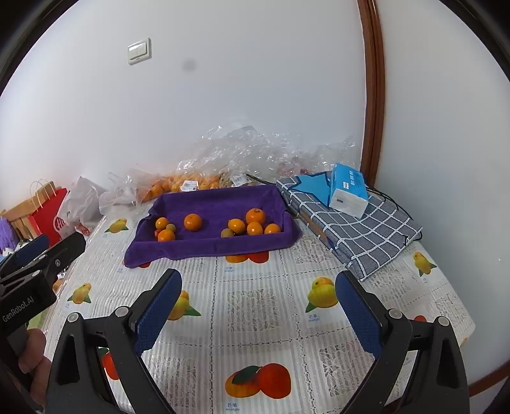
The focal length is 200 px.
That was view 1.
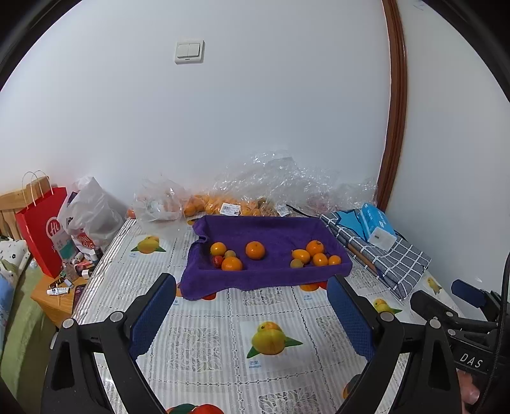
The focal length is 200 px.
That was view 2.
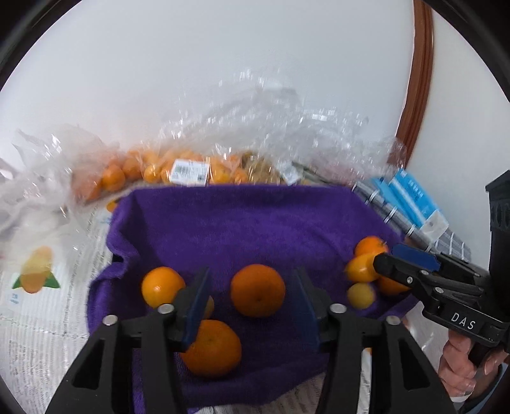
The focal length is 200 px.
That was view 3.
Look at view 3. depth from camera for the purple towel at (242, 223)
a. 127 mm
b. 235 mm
b. 235 mm
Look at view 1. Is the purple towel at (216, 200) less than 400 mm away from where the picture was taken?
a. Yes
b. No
b. No
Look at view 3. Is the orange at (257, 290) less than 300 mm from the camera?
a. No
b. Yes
b. Yes
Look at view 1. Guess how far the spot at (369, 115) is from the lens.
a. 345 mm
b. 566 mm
b. 566 mm
